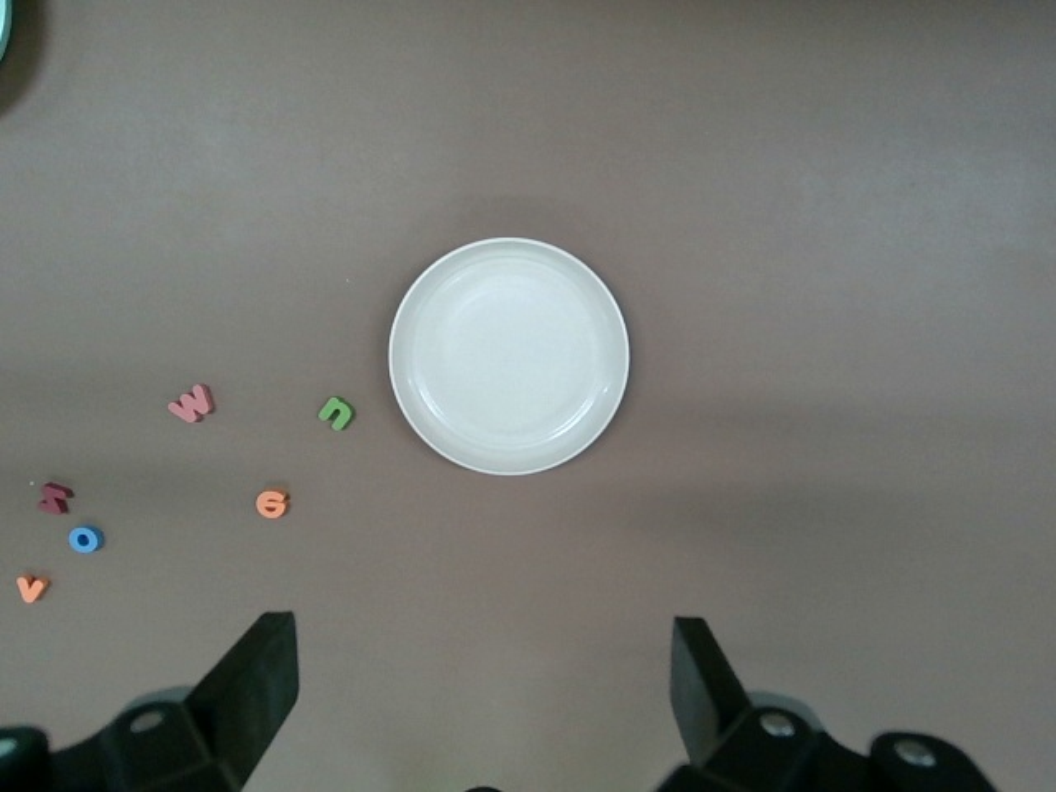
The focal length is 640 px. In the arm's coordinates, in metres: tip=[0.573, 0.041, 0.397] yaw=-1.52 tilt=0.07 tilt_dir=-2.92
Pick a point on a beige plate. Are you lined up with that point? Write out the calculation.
Beige plate: pixel (509, 357)
Spot straight below the gripper: (509, 385)
Gap right in the image ≈ 0.000 m
Gap up in the image ≈ 0.024 m
Image right, in the arm's axes = (cos(yaw), sin(yaw)) = (cos(-1.52), sin(-1.52)) = (0.051, -0.999)
Image up, in the arm's axes = (-sin(yaw), cos(yaw)) = (0.999, 0.051)
Move = gap right × image right + gap up × image up = 0.000 × (0.051, -0.999) + 0.024 × (0.999, 0.051) = (0.024, 0.001) m
New position = tip + move = (0.573, 0.041) + (0.024, 0.001) = (0.597, 0.042) m
Distance to move = √(0.024² + 0.001²) = 0.024 m
Lined up (within 0.02 m)? 0.024 ≥ 0.02, so no
